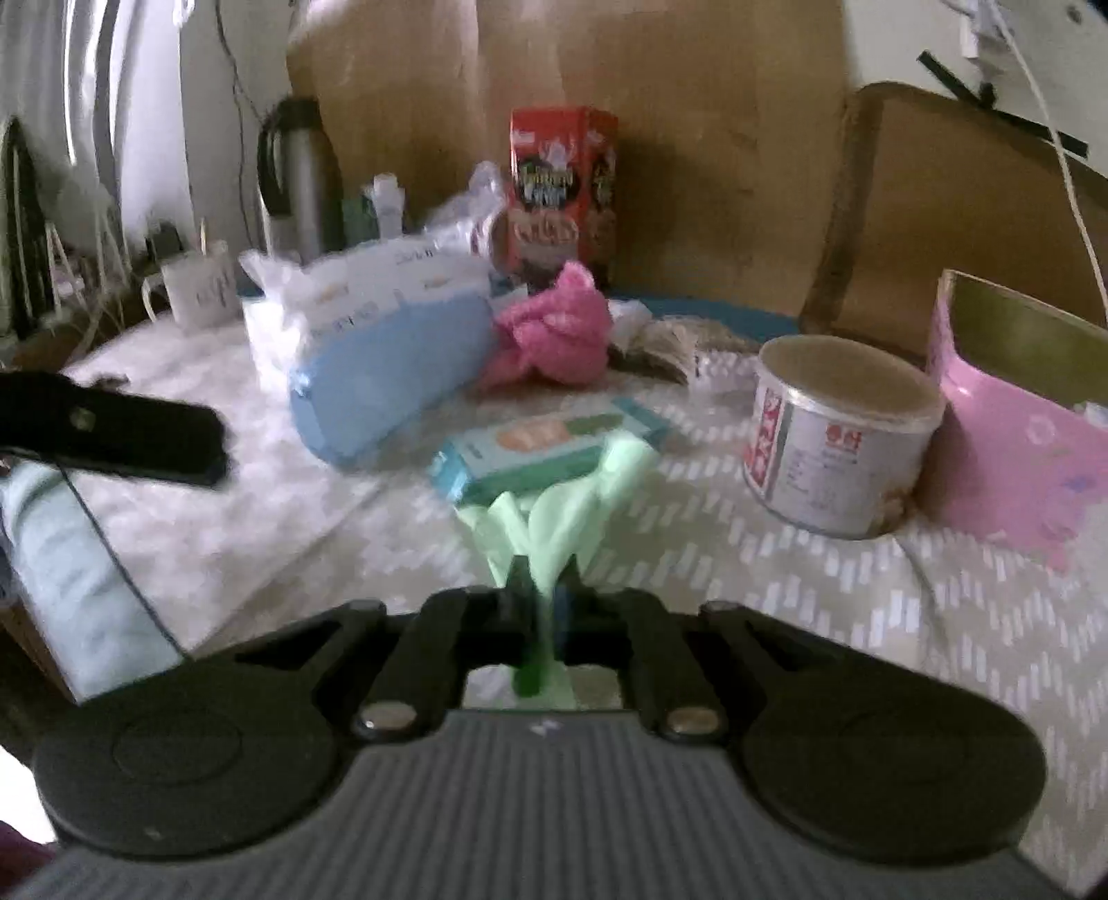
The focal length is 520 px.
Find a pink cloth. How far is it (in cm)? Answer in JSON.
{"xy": [555, 336], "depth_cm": 27.2}
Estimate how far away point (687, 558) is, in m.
0.177
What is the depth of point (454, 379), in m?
0.283
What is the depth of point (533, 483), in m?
0.208
